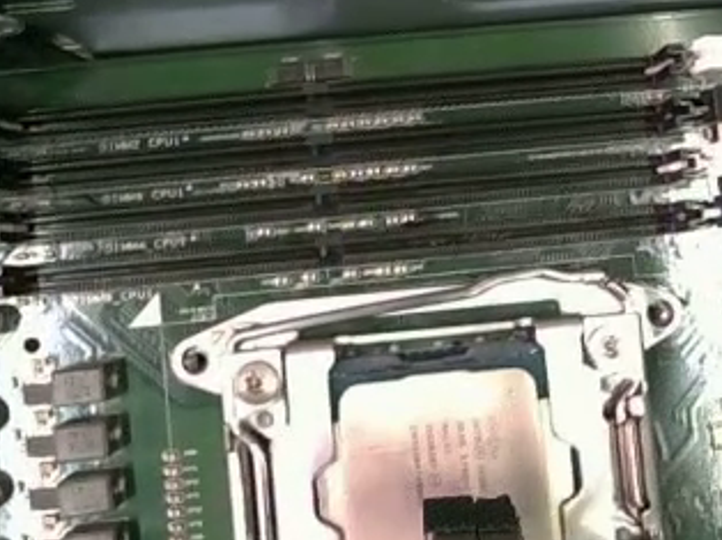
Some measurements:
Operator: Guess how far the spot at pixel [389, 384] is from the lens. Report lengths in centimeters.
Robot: 17.8 cm.
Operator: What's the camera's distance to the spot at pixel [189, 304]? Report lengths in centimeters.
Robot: 18.6 cm.
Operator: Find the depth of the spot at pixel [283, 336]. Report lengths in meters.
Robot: 0.184 m.
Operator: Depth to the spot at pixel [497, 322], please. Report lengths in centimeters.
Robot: 18.0 cm.
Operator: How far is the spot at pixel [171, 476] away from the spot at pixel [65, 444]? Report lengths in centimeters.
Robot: 2.1 cm.
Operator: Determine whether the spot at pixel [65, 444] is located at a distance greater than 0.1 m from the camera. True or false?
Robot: True.
